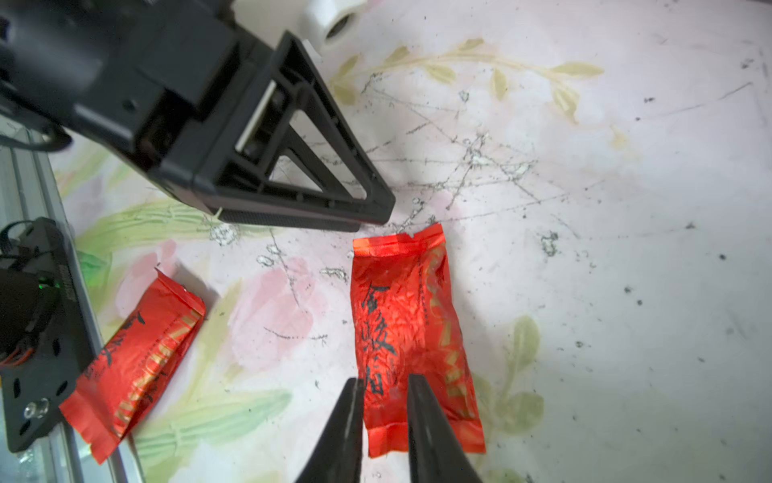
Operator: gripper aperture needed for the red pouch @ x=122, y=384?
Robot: about 0.045 m
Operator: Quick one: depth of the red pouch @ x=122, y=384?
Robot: about 0.171 m
